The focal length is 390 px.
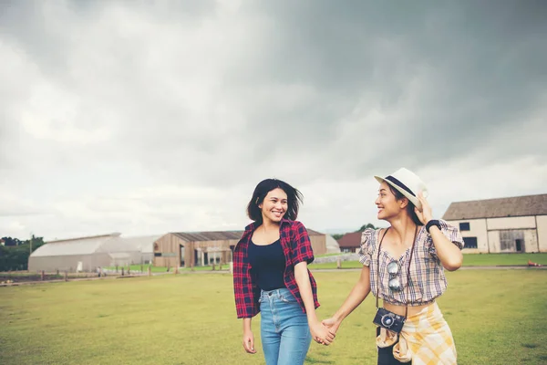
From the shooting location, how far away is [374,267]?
3564 millimetres

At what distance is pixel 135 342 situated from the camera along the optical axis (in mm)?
9008

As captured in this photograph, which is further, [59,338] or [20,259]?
[20,259]

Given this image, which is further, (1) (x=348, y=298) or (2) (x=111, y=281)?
(2) (x=111, y=281)

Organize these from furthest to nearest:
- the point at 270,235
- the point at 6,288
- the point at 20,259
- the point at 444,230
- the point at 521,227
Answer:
the point at 20,259 > the point at 521,227 > the point at 6,288 > the point at 270,235 > the point at 444,230

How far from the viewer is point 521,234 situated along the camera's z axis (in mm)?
54281

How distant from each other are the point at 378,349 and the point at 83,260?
6016 centimetres

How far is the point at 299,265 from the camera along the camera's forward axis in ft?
12.0

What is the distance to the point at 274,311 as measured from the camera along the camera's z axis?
3.71 meters

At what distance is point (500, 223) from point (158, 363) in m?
59.9

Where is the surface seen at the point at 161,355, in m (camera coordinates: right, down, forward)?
(-2.21, 3.42, 7.73)

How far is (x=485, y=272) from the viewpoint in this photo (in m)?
25.6

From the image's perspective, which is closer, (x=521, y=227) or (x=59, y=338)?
(x=59, y=338)

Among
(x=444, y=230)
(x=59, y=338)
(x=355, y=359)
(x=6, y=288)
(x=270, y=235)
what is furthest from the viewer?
(x=6, y=288)

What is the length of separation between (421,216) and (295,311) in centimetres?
144

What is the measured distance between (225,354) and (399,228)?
545 centimetres

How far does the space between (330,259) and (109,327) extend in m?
43.9

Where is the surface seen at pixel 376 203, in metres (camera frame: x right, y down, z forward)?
(0.96, 0.19, 3.63)

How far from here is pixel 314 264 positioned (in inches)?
1863

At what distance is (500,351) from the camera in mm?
7074

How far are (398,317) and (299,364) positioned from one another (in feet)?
3.35

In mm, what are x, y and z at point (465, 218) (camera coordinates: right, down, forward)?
(29089, 5458, 59188)

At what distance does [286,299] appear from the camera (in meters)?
3.66
